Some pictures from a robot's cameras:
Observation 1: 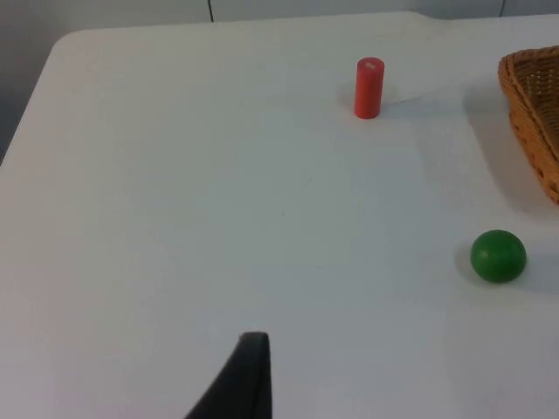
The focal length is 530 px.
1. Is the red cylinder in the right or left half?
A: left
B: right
B
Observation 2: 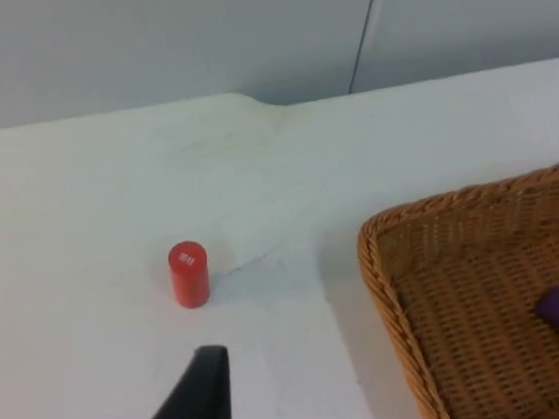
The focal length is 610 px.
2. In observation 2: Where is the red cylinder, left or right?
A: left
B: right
A
